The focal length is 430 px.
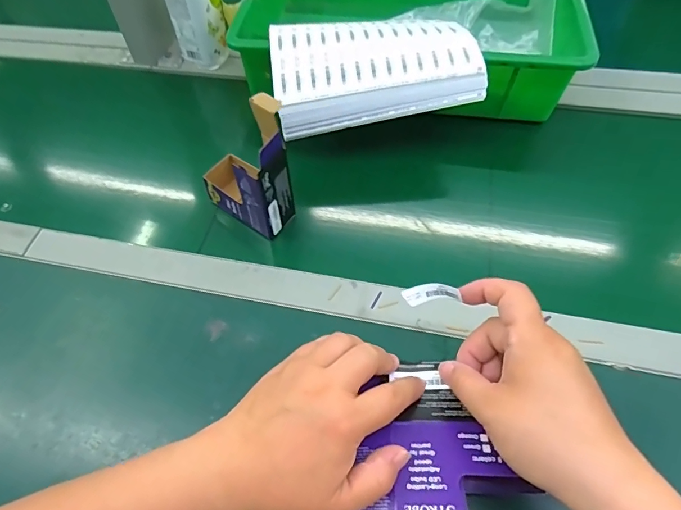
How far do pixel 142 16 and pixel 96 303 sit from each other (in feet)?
1.314

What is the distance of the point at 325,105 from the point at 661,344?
38.1cm

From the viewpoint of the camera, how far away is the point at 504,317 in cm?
27.4

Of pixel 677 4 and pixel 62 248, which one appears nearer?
pixel 62 248

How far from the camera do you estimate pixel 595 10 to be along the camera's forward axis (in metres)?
0.867

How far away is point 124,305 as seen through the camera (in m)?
0.445

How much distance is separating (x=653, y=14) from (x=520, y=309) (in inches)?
35.68

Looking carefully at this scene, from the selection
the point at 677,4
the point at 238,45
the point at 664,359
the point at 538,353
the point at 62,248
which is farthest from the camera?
the point at 677,4

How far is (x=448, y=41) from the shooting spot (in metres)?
0.461

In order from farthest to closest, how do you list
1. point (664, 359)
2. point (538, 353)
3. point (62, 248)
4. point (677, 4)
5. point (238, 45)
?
point (677, 4), point (238, 45), point (62, 248), point (664, 359), point (538, 353)

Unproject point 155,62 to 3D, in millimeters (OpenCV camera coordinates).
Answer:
(-281, -292, 624)

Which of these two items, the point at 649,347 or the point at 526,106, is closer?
the point at 649,347

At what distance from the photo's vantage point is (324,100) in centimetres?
44.4

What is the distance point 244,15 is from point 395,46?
0.204 metres

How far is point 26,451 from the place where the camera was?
1.124ft

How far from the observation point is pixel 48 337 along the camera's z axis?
430 millimetres

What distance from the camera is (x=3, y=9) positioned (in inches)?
36.41

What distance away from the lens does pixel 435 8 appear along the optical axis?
666 millimetres

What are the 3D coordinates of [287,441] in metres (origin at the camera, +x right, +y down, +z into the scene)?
(-0.031, 0.107, 0.244)

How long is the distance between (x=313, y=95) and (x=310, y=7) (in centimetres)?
35.2

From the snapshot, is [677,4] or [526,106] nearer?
[526,106]

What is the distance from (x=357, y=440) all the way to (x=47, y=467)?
10.96 inches

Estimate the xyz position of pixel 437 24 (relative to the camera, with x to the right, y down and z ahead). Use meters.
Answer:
(0.106, -0.256, 0.485)
